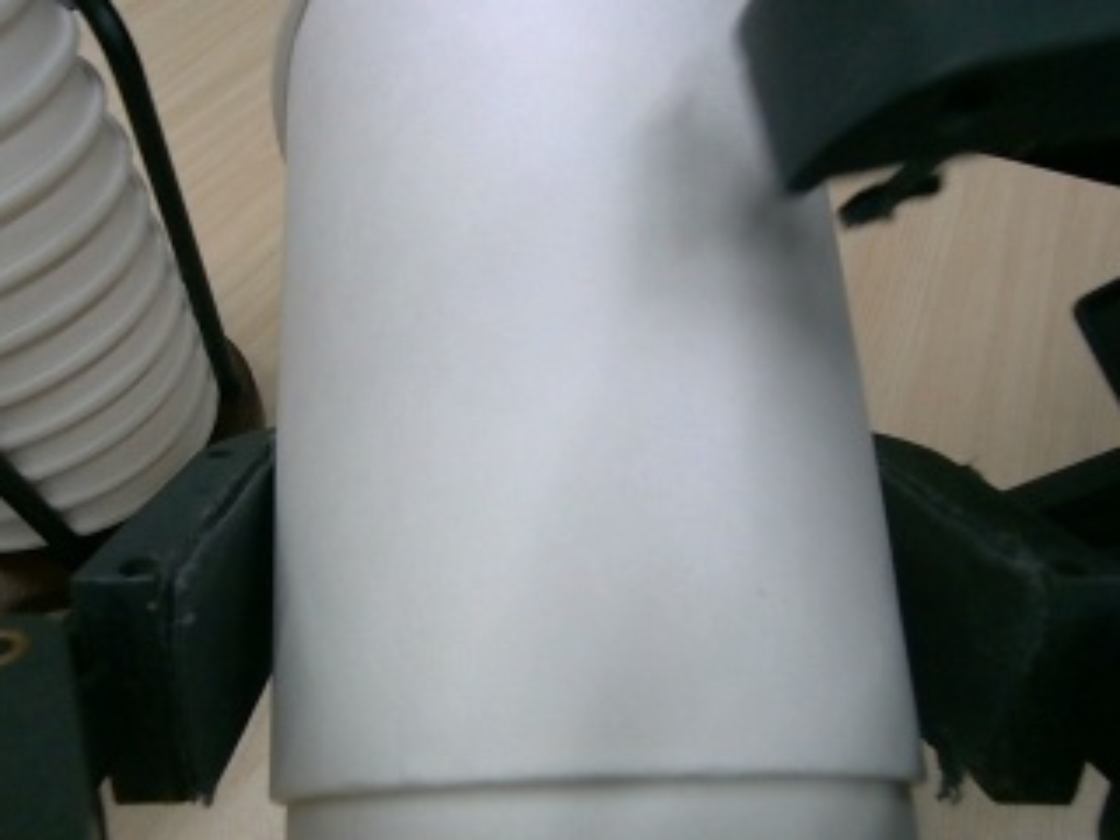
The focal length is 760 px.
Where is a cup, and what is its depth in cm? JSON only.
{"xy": [579, 435], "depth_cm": 6.5}
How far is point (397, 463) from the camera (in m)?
0.069
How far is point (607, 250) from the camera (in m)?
0.069
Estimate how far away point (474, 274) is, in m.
0.070
